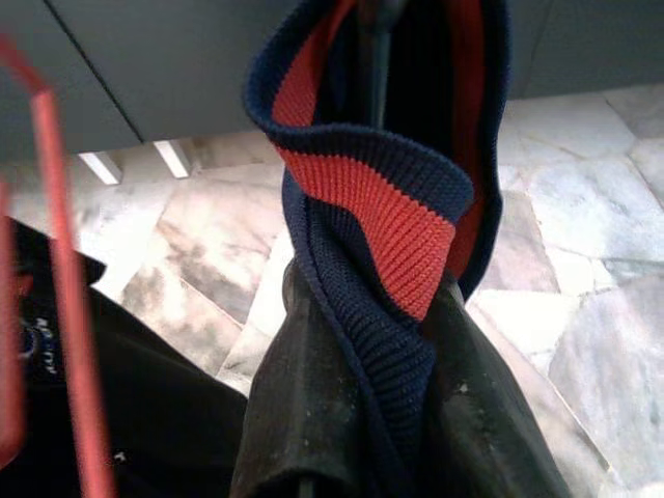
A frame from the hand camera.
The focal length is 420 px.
depth from camera for the point at (595, 227)
A: 41 centimeters
B: 90 centimeters
C: 19 centimeters
D: 196 centimeters
B

Which one is farther, camera-wise: the point at (608, 453) or the point at (219, 184)?
A: the point at (608, 453)
B: the point at (219, 184)
B

Give the depth of the point at (412, 300) relative to the camera.
A: 6 centimeters
B: 4 centimeters
A

Let me know the depth of the point at (595, 141).
A: 29 centimeters
B: 191 centimeters
C: 102 centimeters
D: 55 centimeters
C

